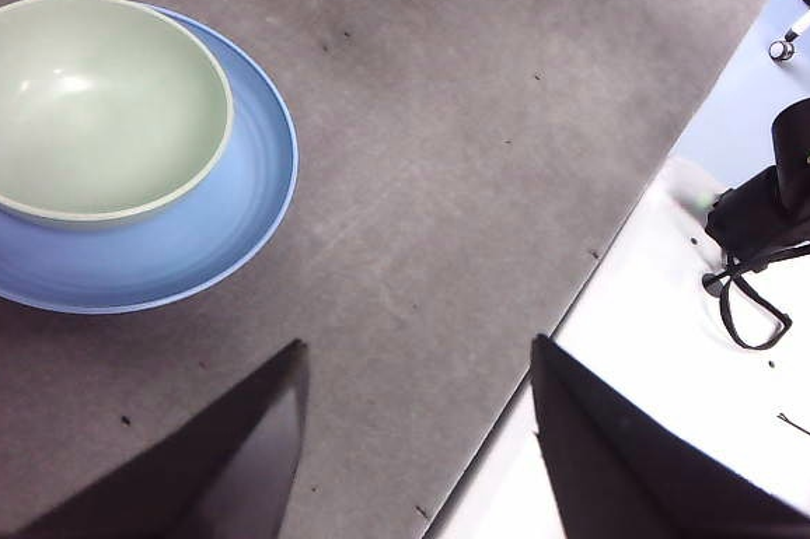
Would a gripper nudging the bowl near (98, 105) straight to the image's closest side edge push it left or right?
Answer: Left
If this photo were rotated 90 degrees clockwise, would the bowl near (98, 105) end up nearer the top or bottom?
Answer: Top
